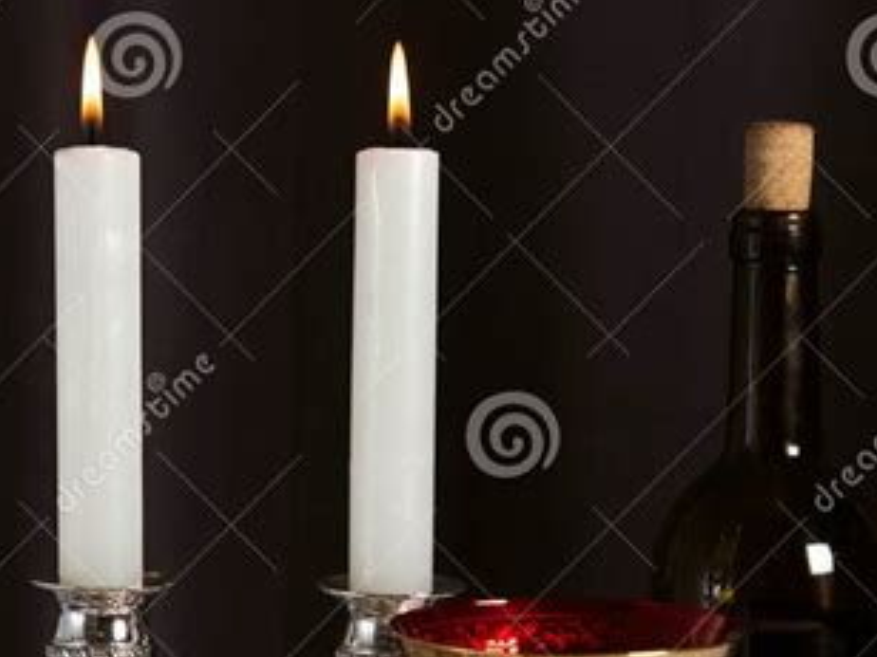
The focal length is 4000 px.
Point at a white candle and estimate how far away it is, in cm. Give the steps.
Position in the image: (394, 365)
Opposite edges: (388, 593), (400, 46)
Size in the image = √((400 - 388)² + (593 - 46)²) = 547 px
Real size ≈ 15.7 cm
Depth = focal length × real size / size in the image = 4000 × 15.7 / 547 = 114.8 cm
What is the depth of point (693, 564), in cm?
124.0
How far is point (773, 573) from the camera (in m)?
1.230
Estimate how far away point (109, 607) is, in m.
1.149
